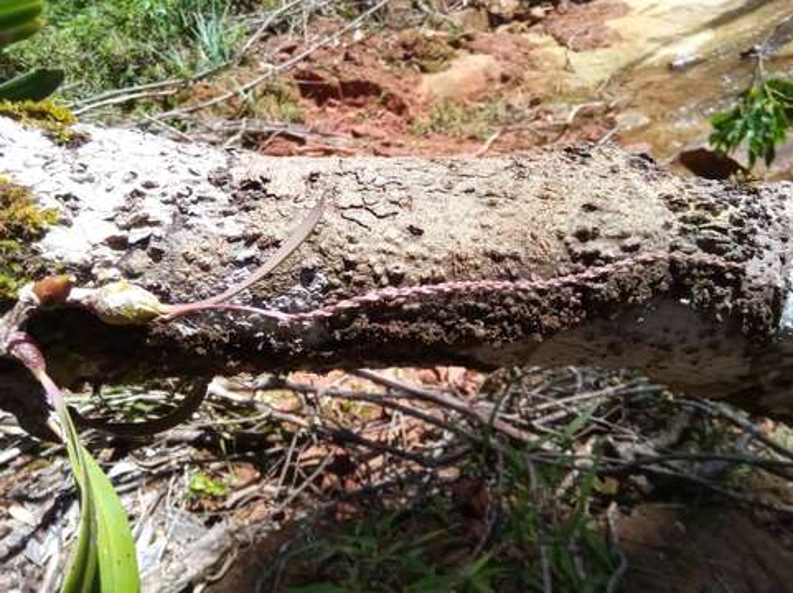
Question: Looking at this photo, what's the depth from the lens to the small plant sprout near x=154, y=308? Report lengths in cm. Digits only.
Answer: 44.5

